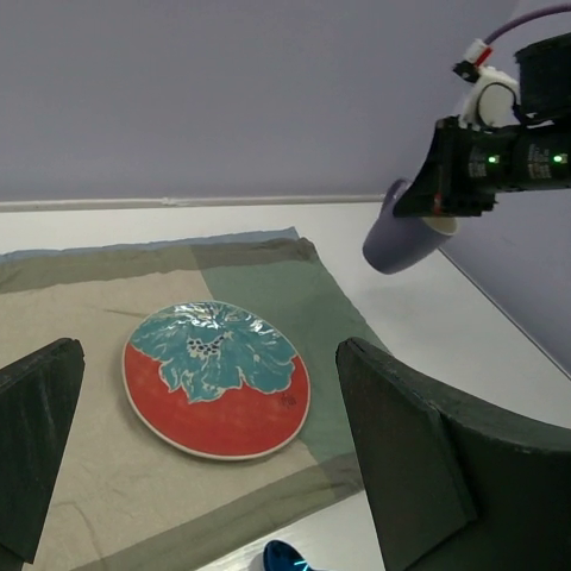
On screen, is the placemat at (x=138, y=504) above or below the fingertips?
below
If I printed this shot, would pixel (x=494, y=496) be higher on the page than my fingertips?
no
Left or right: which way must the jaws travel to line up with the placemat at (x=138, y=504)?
left
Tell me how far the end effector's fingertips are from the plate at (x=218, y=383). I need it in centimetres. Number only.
38.5
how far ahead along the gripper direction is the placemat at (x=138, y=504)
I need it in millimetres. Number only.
30
